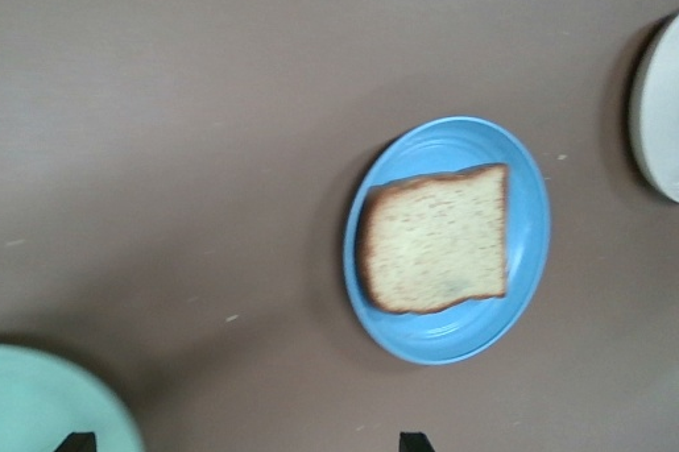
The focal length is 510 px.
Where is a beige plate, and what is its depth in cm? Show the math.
Position in the image: (671, 106)
Endpoints: (663, 27), (663, 195)
Apparent size = 195 − 27 = 168 px
True size ≈ 15.6 cm
Distance from the camera = focal length × true size ÷ apparent size = 510 × 15.6 ÷ 168 = 47.4 cm
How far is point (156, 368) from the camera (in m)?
0.36
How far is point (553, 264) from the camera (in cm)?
48.7
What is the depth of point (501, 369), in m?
0.48
